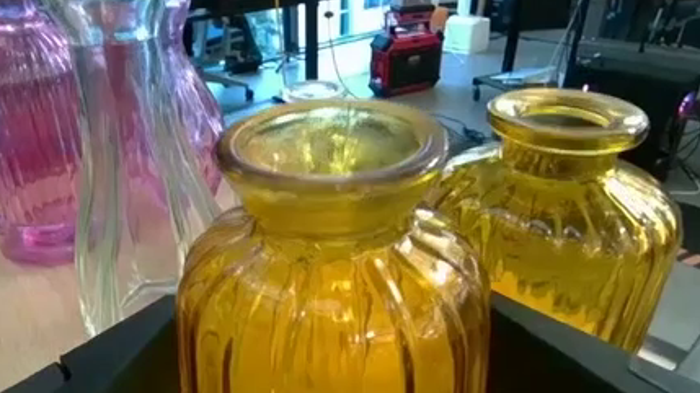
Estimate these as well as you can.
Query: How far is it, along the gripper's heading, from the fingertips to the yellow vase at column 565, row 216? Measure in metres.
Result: About 0.023 m.
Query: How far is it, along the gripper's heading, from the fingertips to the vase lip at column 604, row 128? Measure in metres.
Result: About 0.025 m.
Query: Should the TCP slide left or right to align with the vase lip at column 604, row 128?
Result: Right, as far as I can tell.
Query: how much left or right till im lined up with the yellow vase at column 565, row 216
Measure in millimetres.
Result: Roughly 58 mm to the right.
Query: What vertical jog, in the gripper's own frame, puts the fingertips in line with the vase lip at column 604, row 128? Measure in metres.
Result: The gripper should go 0.034 m up.
